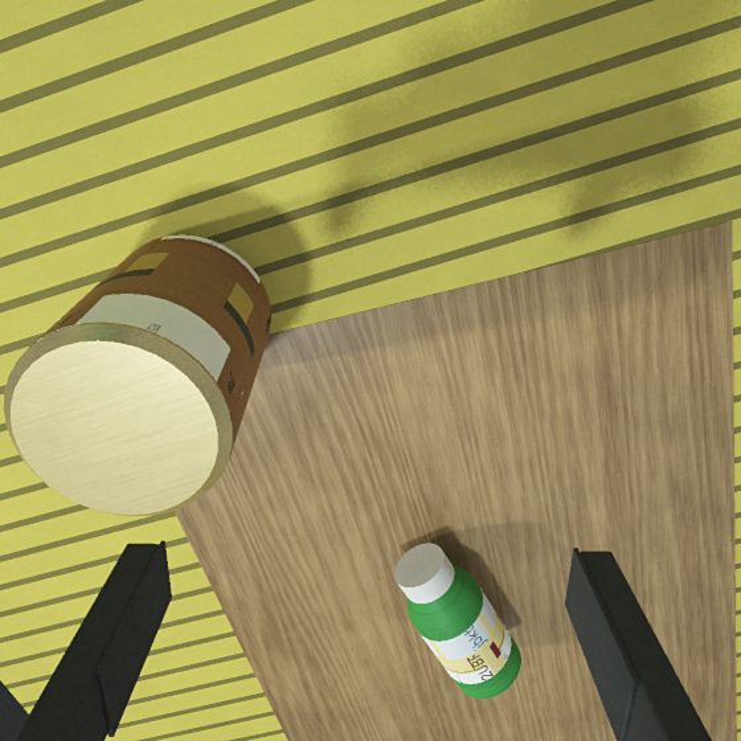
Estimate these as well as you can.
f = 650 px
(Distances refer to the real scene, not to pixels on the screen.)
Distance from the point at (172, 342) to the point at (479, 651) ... 25.5 cm
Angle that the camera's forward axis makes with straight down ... 27°
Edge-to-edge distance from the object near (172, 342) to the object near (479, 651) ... 13.9 cm
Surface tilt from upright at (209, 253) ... 0°
